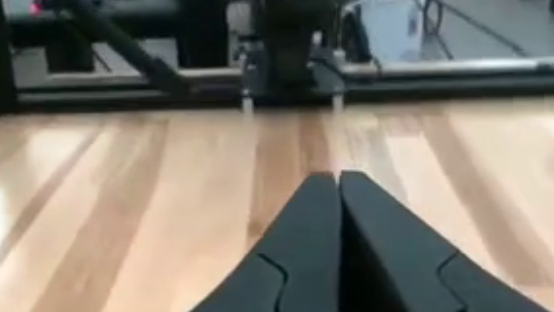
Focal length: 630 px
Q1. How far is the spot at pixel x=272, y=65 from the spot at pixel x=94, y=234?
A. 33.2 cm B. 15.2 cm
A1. A.

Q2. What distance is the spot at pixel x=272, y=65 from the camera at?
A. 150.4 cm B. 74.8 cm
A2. B.

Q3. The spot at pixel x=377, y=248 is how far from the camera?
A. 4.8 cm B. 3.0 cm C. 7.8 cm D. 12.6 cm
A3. C.

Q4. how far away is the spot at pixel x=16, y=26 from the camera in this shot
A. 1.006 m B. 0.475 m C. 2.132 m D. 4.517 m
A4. A.

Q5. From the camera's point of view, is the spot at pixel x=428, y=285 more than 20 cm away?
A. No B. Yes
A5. A.

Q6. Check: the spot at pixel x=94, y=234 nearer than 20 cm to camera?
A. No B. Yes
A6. A.

